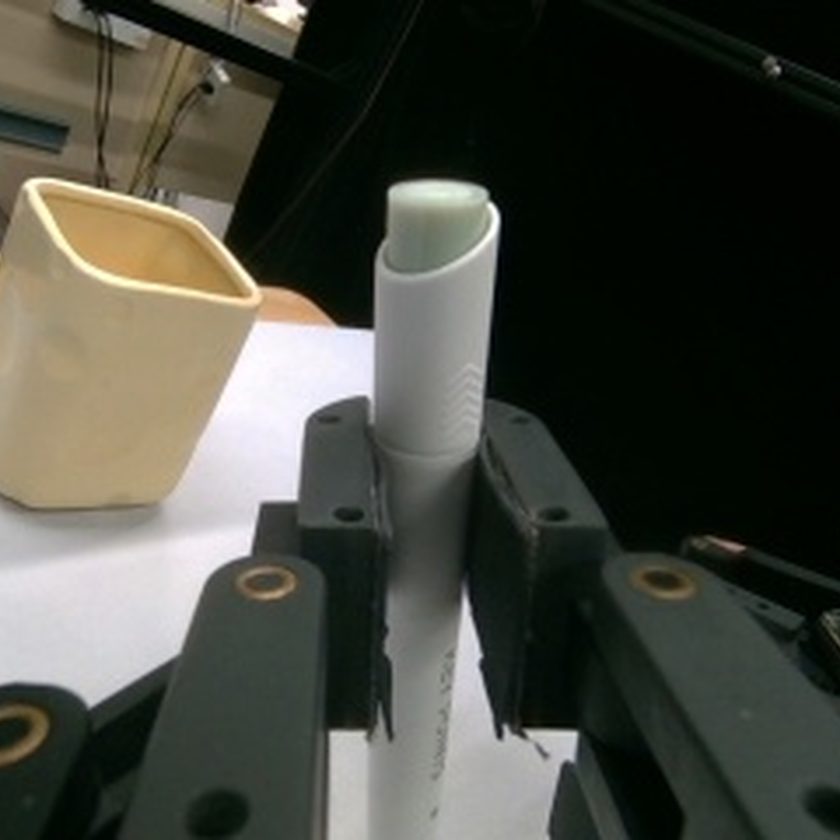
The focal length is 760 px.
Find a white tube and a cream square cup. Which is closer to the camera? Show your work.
White tube: pixel (439, 250), depth ≈ 8.3 cm
Cream square cup: pixel (124, 299), depth ≈ 25.2 cm
Compare the depths: 8.3 < 25.2
Closer to the camera: white tube
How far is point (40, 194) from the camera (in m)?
0.285
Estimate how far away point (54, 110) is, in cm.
144.3
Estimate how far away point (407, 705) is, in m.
0.114
